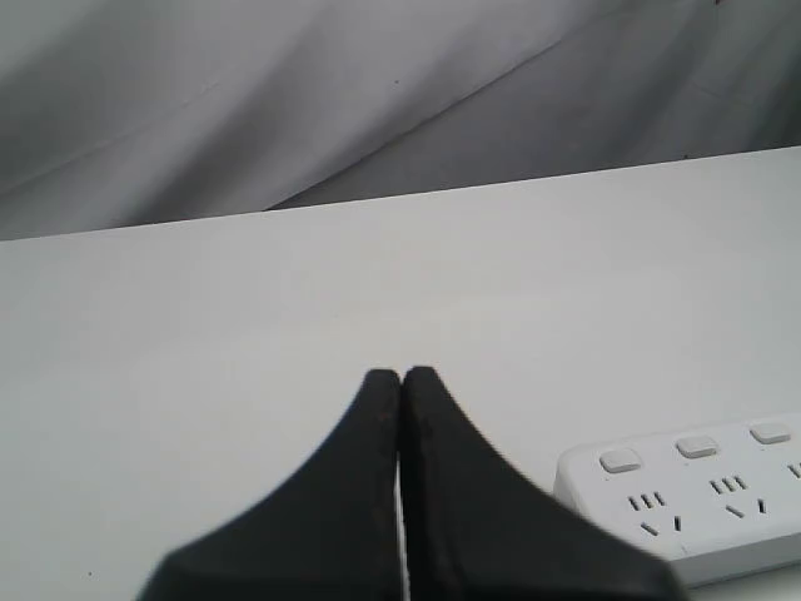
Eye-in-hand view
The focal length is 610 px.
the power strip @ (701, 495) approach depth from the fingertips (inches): 5.1
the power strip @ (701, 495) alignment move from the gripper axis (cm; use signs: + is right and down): [13.7, 12.3]
